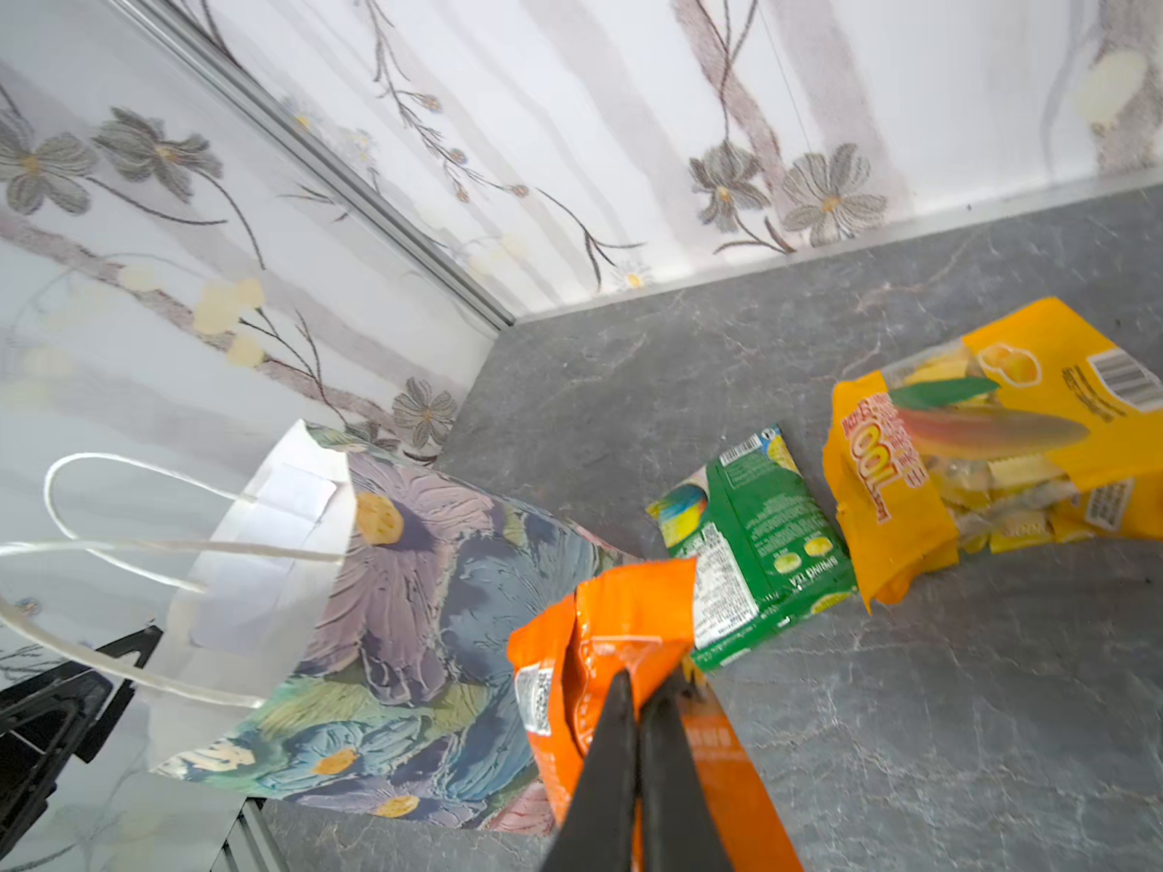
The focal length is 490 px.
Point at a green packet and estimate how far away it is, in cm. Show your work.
Location: (743, 519)
Opposite edges: (698, 471), (782, 627)
Span in the image = sqrt((782 - 698)^2 + (627 - 471)^2) = 177 px
Actual span ≈ 13.2 cm
Distance = focal length * actual span / span in the image = 490 * 13.2 / 177 = 36.5 cm
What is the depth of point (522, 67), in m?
0.50
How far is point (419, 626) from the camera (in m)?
0.24
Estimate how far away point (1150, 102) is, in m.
0.35
